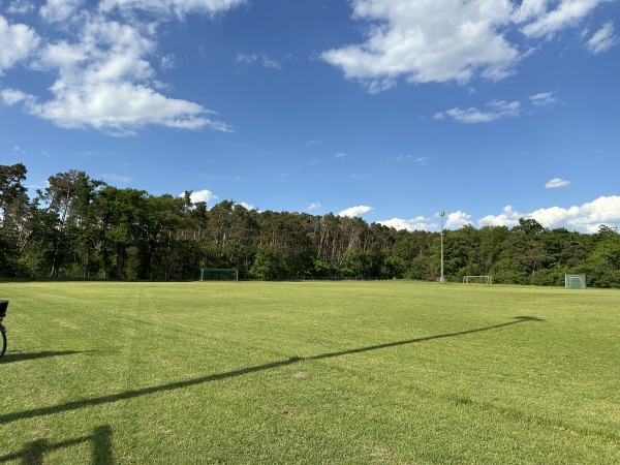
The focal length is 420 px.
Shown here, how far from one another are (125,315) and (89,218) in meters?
65.0

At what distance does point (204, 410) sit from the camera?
208 inches

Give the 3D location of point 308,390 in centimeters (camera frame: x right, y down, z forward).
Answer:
(-2, 236, 624)

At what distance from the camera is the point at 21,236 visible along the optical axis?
241 feet

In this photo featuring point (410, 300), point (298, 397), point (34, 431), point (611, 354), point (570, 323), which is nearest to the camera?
point (34, 431)

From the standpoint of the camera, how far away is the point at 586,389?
6691mm

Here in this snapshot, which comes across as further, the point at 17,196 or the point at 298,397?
the point at 17,196

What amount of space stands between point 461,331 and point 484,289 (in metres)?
39.5

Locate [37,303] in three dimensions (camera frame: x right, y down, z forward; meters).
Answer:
(-12.75, 3.31, 19.47)

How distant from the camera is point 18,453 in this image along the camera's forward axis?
4.07 meters

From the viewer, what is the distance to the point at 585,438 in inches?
181

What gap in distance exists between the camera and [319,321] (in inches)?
580

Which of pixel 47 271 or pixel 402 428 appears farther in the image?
pixel 47 271

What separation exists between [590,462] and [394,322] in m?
10.9

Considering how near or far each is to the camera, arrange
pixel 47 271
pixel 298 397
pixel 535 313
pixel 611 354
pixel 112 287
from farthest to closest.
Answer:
pixel 47 271 > pixel 112 287 > pixel 535 313 > pixel 611 354 > pixel 298 397

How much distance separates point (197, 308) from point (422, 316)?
9.95 m

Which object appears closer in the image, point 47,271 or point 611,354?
point 611,354

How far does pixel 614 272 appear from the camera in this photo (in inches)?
3049

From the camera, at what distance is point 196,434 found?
4551 mm

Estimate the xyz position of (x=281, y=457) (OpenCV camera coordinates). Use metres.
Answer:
(-0.28, 2.18, 4.04)

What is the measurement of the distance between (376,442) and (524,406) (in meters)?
2.58

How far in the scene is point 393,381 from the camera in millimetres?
6777

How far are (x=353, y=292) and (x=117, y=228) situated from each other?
5071 centimetres
